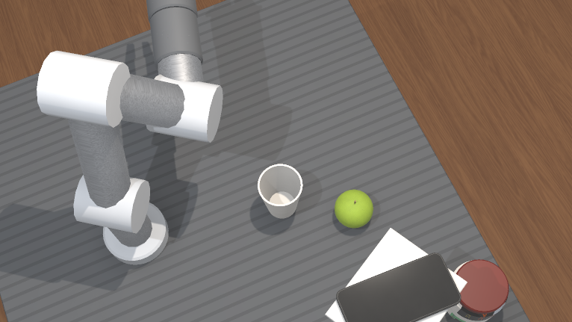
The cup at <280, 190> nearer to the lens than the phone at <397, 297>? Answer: No.
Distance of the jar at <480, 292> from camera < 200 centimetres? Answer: Yes.
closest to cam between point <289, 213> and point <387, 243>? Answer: point <387, 243>
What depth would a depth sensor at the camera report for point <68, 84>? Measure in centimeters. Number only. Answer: 87.9
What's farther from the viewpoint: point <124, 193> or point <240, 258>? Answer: point <240, 258>
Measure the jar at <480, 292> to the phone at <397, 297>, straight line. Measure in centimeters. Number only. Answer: 25.3
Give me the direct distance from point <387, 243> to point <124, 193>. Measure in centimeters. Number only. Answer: 38.2
